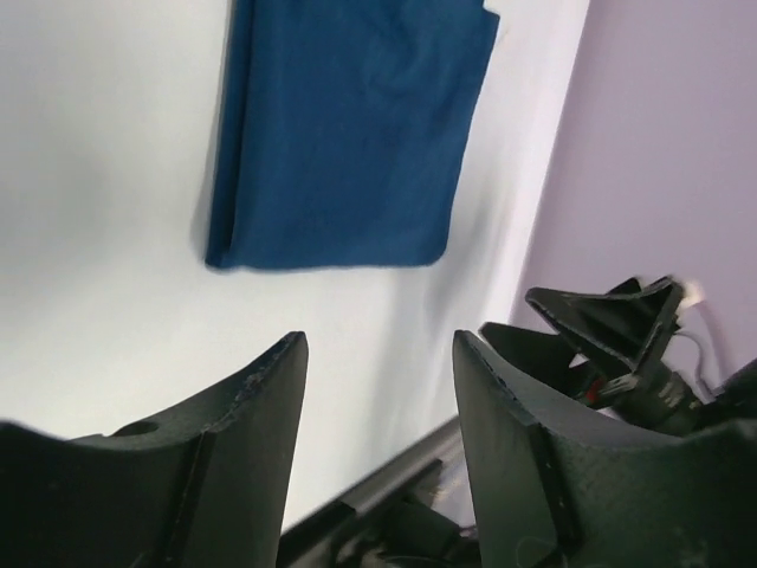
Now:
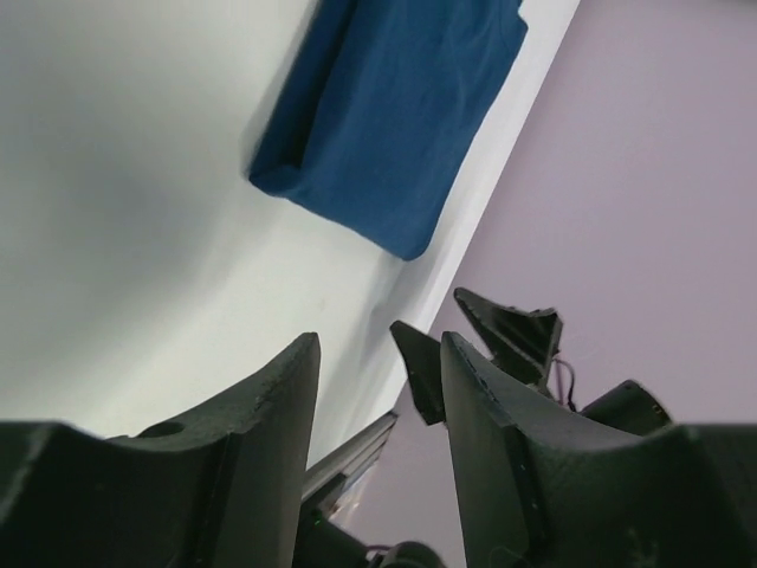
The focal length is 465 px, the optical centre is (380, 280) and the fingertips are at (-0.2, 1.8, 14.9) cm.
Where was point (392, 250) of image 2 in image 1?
[395, 262]
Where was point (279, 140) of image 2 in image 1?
[220, 230]
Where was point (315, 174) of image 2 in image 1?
[251, 238]
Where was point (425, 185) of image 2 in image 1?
[406, 205]
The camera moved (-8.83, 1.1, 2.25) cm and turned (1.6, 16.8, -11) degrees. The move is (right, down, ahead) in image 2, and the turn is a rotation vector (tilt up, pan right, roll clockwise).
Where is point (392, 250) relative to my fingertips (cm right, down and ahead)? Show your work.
Match in image 1: (395, 262)
Lens distortion: small
With the camera's turn undone = (395, 262) rotated by (-1.6, -16.8, 11) degrees = (259, 264)
Disparity in x = 259 - 392 = -133 px
Pixels from centre = 259 - 380 = -121 px
Depth = (focal length * move right - pixels from centre * move ahead) / disparity = (465 * (-8.83) - (-121) * 2.25) / (-133) = (-4105.95 - (-272.25)) / (-133) = -3833.7 / (-133) = 28.8 cm
Right of the camera = (x - centre x) * depth / focal length = (392 - 380) * 28.8 / 465 = 0.7 cm
Down from the camera = (y - centre y) * depth / focal length = (250 - 280) * 28.8 / 465 = -1.9 cm
Offset = (right, down, depth) - fingertips = (0.7, -1.9, 28.8) - (-0.2, 1.8, 14.9) = (0.9, -3.7, 13.9) cm
Between the fingers? no
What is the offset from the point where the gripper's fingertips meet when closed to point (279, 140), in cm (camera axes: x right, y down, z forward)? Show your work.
Match in image 1: (220, 230)
Lens distortion: small
With the camera's turn undone = (220, 230) rotated by (-1.6, -16.8, 11) degrees = (61, 187)
Disparity in x = 61 - 279 = -218 px
Pixels from centre = 61 - 380 = -319 px
Depth = (focal length * move right - pixels from centre * move ahead) / disparity = (465 * (-8.83) - (-319) * 2.25) / (-218) = (-4105.95 - (-717.75)) / (-218) = -3388.2 / (-218) = 15.5 cm
Right of the camera = (x - centre x) * depth / focal length = (279 - 380) * 15.5 / 465 = -3.4 cm
Down from the camera = (y - centre y) * depth / focal length = (140 - 280) * 15.5 / 465 = -4.7 cm
Offset = (right, down, depth) - fingertips = (-3.4, -4.7, 15.5) - (-0.2, 1.8, 14.9) = (-3.2, -6.5, 0.6) cm
Between the fingers? no
